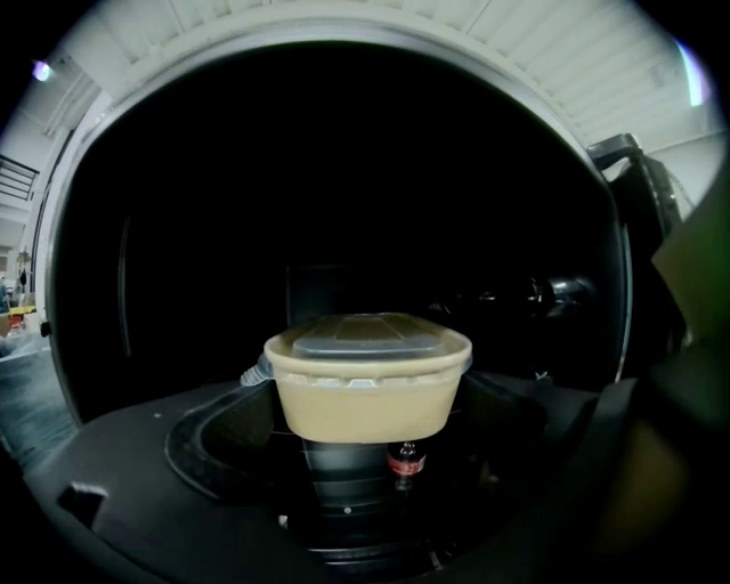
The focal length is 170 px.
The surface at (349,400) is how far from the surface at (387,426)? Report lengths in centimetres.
About 2.7 centimetres.
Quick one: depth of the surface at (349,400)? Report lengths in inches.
Estimated at 3.0 inches.
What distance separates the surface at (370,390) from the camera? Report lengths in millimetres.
Around 75 millimetres.
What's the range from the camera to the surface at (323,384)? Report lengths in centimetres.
Roughly 7.5 centimetres.
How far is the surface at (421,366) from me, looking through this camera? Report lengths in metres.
Around 0.078 metres.
